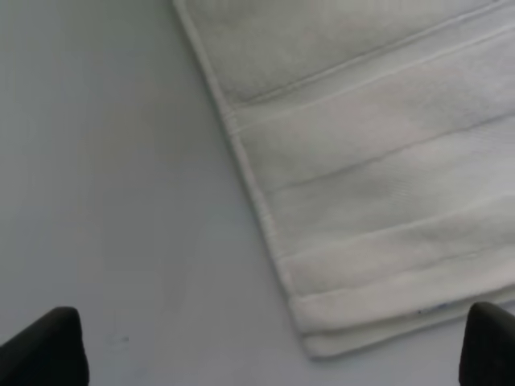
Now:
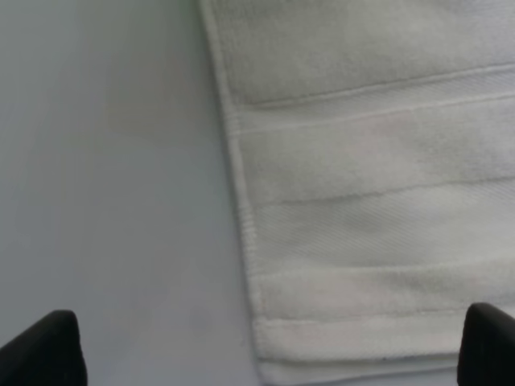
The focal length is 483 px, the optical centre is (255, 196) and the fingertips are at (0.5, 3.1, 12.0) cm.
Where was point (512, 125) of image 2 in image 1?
[493, 67]
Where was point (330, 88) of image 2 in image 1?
[314, 69]
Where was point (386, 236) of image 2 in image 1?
[394, 196]
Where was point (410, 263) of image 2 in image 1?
[423, 217]
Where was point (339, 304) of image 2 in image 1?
[364, 269]
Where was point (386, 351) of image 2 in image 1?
[418, 304]
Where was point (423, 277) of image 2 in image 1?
[438, 228]
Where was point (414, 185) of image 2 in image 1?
[411, 143]
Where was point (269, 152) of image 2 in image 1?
[269, 141]
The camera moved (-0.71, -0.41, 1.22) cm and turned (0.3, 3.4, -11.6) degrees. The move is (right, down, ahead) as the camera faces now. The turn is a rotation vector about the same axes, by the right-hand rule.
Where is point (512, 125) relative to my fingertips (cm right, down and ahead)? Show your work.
Same point in image 1: (493, 67)
Lens distortion: small
Without the rotation = (493, 67) rotated by (-0.3, -3.4, 11.6) degrees = (478, 119)
Shift in x = 478 - 512 = -34 px
Pixels from centre = 478 - 255 = 223 px
Depth = (focal length × move right - pixels from centre × move ahead) / shift = (483 × (-0.71) - 223 × 1.22) / (-34) = (-342.93 - 272.06) / (-34) = -614.99 / (-34) = 18.1 cm
Right of the camera = (x - centre x) × depth / focal length = (512 - 255) × 18.1 / 483 = 9.6 cm
Down from the camera = (y - centre y) × depth / focal length = (125 - 196) × 18.1 / 483 = -2.7 cm
Offset = (right, down, depth) - fingertips = (9.6, -2.7, 18.1) - (0.5, 3.1, 12.0) = (9.1, -5.8, 6.1) cm
Would the fingertips close on that exact spot? no
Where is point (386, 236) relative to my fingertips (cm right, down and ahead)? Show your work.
Same point in image 1: (394, 196)
Lens distortion: small
Without the rotation = (394, 196) rotated by (-0.3, -3.4, 11.6) degrees = (361, 223)
Shift in x = 361 - 386 = -25 px
Pixels from centre = 361 - 255 = 106 px
Depth = (focal length × move right - pixels from centre × move ahead) / shift = (483 × (-0.71) - 106 × 1.22) / (-25) = (-342.93 - 129.32) / (-25) = -472.25 / (-25) = 18.9 cm
Right of the camera = (x - centre x) × depth / focal length = (386 - 255) × 18.9 / 483 = 5.1 cm
Down from the camera = (y - centre y) × depth / focal length = (236 - 196) × 18.9 / 483 = 1.6 cm
Offset = (right, down, depth) - fingertips = (5.1, 1.6, 18.9) - (0.5, 3.1, 12.0) = (4.6, -1.5, 6.9) cm
Would the fingertips close on that exact spot? no
